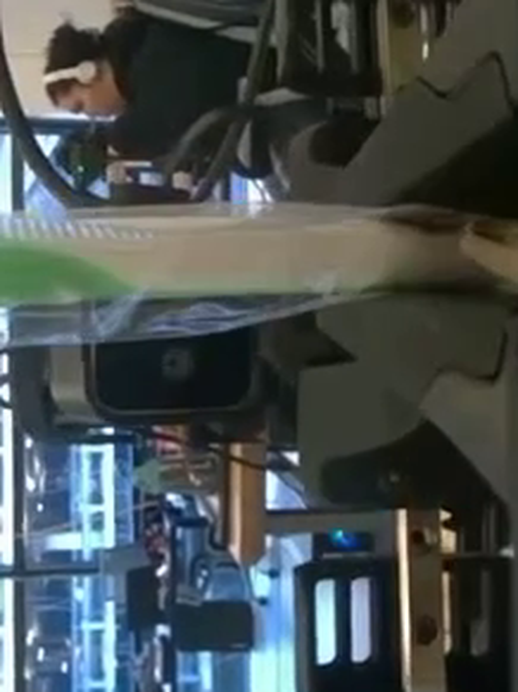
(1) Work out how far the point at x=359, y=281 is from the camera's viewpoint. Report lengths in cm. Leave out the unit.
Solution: 8.5
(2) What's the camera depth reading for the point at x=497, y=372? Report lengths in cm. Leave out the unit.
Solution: 6.1
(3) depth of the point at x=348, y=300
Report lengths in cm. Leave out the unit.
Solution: 9.2
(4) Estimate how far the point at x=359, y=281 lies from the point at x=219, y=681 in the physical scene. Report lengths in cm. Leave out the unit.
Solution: 437.8
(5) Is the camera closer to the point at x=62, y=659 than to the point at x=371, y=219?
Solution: no
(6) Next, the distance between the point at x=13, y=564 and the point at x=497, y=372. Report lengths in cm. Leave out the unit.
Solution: 434.0
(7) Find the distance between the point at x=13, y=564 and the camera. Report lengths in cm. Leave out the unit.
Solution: 402.9
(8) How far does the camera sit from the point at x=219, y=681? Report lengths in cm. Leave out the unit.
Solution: 408.4
